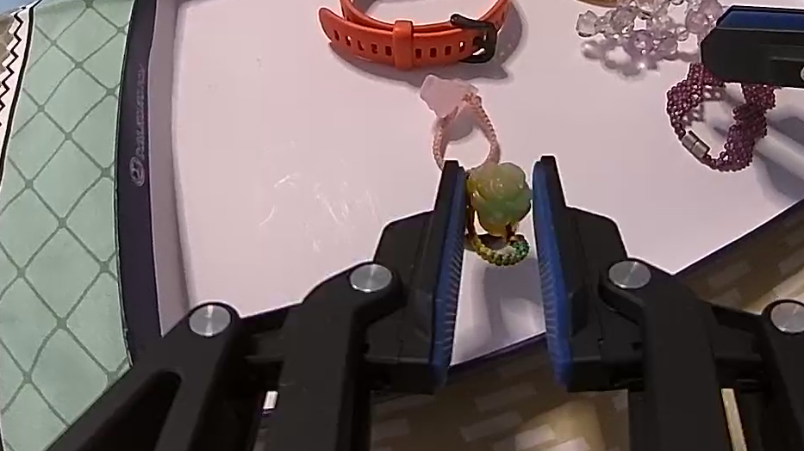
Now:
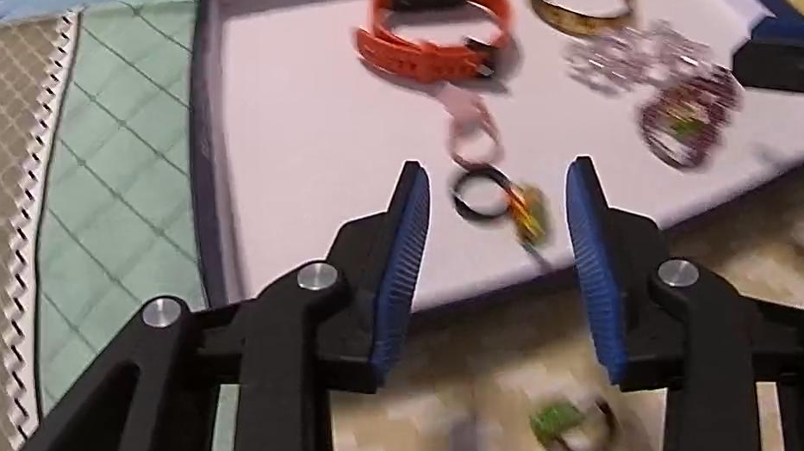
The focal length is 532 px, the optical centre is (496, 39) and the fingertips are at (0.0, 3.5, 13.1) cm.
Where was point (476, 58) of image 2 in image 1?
[465, 38]
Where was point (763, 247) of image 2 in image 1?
out of view
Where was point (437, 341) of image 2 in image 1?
[419, 405]
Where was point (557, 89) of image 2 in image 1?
[566, 71]
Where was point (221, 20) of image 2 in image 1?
[176, 5]
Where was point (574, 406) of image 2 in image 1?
out of view
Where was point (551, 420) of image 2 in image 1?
out of view
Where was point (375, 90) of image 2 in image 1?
[348, 82]
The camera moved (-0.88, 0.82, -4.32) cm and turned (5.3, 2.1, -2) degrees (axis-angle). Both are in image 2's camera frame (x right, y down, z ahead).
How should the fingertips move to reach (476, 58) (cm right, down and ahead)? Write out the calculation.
Same point in image 1: (465, 38)
Lens distortion: small
Without the rotation = (465, 38) rotated by (-5.3, -2.1, 2) degrees = (444, 86)
Disparity in x = 444 - 476 = -32 px
Pixels from centre = 444 - 496 = -52 px
Depth = (focal length · move right - pixels from centre · move ahead) / disparity = (532 · (-0.88) - (-52) · (-4.32)) / (-32) = (-468.16 - 224.64) / (-32) = -692.8 / (-32) = 21.6 cm
Right of the camera = (x - centre x) · depth / focal length = (476 - 496) · 21.6 / 532 = -0.8 cm
Down from the camera = (y - centre y) · depth / focal length = (58 - 39) · 21.6 / 532 = 0.8 cm
Offset = (right, down, depth) - fingertips = (-0.8, 0.8, 21.6) - (0.0, 3.5, 13.1) = (-0.8, -2.7, 8.5) cm
Between the fingers? no
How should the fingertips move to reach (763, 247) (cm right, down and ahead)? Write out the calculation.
Same point in image 1: out of view, so can't triangulate
Depth ≈ 18.5 cm
Right of the camera ≈ 10.9 cm
Down from the camera ≈ 8.5 cm
Offset = (right, down, depth) - fingertips = (10.9, 8.5, 18.5) - (0.0, 3.5, 13.1) = (10.9, 5.0, 5.4) cm
Between the fingers? no
